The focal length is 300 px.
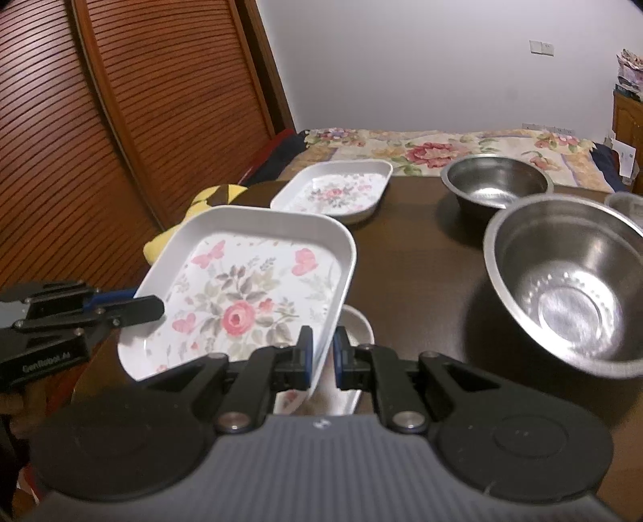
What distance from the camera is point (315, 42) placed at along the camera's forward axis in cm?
163.4

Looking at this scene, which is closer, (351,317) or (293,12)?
(351,317)

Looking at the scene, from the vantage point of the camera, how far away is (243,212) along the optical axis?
0.631 feet

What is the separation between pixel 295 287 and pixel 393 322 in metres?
0.090

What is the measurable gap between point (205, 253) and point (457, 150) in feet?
3.618

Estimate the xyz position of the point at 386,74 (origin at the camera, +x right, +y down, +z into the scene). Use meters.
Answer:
(0.406, -1.273, 1.652)

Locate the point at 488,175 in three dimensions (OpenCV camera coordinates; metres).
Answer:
(0.193, -0.106, 0.301)

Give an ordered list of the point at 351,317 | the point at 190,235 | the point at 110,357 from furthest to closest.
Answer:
the point at 110,357 > the point at 351,317 > the point at 190,235

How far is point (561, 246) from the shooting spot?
18.8cm

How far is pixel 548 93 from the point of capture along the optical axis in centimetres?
124.5

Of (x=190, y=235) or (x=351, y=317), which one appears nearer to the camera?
(x=190, y=235)

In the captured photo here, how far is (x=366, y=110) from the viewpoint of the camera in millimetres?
1891

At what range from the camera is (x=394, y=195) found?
13.92 inches

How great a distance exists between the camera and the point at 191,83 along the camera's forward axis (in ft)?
2.598

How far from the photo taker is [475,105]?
155.6 centimetres

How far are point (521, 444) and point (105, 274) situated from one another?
0.890m

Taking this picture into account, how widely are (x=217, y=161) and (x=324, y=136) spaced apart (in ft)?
1.836

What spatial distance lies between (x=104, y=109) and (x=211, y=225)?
0.734 metres

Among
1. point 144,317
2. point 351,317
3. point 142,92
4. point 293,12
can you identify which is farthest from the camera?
point 293,12

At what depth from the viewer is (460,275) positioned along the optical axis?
0.760 ft

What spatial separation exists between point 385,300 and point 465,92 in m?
1.931

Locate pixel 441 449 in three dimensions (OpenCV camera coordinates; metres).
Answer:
(0.023, 0.036, 0.046)

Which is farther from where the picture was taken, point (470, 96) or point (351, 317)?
point (470, 96)
